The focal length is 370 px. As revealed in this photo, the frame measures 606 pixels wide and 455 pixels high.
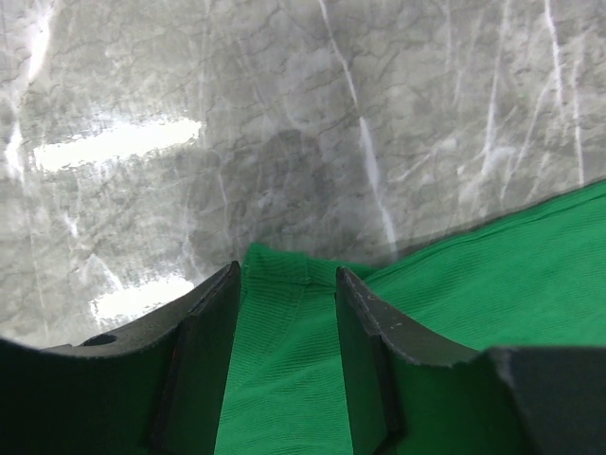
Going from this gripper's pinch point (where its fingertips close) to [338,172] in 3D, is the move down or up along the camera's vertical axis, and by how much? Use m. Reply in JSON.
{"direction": "up", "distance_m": 0.043}

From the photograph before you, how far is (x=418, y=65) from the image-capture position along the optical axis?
0.160m

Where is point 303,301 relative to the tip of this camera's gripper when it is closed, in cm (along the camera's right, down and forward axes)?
(0.7, 1.6, 2.6)

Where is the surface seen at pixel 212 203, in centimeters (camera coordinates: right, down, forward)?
(-3.9, -1.2, 16.1)

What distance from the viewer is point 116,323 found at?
0.169 m

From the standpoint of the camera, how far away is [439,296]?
189 millimetres

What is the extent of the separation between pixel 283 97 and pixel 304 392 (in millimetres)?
145

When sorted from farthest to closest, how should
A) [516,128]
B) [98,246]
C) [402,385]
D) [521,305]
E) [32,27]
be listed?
[521,305] > [516,128] > [98,246] > [32,27] > [402,385]

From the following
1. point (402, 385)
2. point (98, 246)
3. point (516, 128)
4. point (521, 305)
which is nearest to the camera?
point (402, 385)

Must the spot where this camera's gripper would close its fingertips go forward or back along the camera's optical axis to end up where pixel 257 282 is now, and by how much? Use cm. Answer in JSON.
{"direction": "forward", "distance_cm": 2.2}

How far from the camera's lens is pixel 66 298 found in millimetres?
161

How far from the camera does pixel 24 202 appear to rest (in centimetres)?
14.7

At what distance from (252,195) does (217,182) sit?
0.053ft

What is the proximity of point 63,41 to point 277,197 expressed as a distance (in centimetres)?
9.9

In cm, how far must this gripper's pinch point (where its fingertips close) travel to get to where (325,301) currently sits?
3.7

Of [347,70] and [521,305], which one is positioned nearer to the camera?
[347,70]

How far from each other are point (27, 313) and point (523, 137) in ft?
0.796

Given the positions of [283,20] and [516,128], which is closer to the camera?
[283,20]

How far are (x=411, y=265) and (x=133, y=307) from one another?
0.134 m

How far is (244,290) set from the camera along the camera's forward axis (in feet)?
0.559

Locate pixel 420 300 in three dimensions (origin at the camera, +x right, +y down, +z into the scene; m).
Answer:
(0.061, 0.036, 0.188)

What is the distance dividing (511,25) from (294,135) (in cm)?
10.9

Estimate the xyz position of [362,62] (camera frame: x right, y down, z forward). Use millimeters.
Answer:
(26, -71, 155)

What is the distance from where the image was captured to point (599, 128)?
18.6cm

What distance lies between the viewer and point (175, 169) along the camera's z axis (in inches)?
6.07

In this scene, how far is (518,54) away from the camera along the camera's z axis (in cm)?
16.7

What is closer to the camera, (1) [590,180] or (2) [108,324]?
(2) [108,324]
